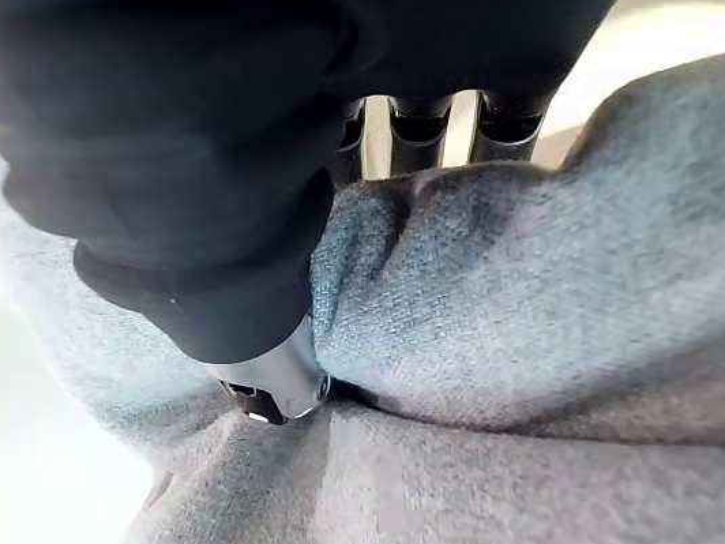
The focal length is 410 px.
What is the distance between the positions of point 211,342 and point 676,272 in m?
0.080

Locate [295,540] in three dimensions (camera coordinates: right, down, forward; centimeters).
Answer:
(-1.4, 5.4, 7.8)

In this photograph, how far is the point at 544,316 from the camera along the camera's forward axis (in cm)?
7.5

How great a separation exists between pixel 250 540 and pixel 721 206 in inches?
4.07

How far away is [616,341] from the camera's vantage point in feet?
0.238

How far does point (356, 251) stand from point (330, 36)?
35mm

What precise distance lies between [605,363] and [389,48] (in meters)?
0.064

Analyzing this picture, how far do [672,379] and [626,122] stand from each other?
0.045 metres

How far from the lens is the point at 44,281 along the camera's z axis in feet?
0.286

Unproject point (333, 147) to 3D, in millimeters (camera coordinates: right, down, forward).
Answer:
(-5, -19, 66)

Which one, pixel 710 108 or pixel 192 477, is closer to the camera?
pixel 710 108

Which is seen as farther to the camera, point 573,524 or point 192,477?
point 192,477

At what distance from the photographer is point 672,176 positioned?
0.229 feet

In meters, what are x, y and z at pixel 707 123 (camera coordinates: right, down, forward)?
(0.054, -0.023, 0.068)

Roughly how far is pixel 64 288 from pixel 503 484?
0.320ft

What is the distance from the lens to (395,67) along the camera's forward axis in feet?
0.234

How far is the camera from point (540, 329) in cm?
7.5

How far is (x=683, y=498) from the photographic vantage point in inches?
2.40

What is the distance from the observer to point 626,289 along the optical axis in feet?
0.235

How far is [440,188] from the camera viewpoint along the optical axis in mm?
78
